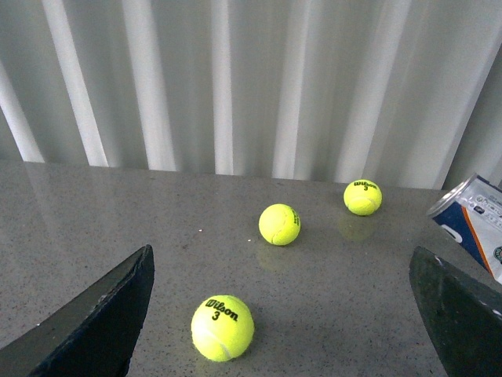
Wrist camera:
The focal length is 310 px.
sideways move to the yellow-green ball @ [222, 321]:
0.04 m to the left
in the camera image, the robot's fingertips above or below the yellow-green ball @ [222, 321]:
above
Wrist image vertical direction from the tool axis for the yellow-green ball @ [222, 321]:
down
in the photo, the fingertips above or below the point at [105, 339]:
above
